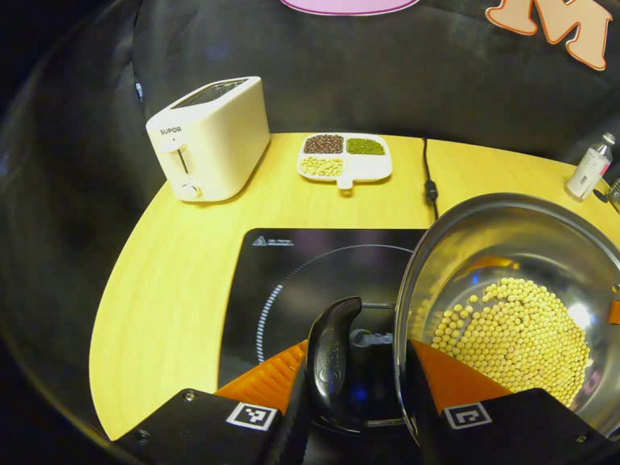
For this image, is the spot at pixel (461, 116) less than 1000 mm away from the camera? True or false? True
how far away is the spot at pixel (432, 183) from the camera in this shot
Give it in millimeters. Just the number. 338
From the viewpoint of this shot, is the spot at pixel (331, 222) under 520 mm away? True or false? True
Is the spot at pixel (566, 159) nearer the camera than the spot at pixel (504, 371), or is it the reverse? spot at pixel (504, 371)
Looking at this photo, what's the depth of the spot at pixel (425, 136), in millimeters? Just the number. 481
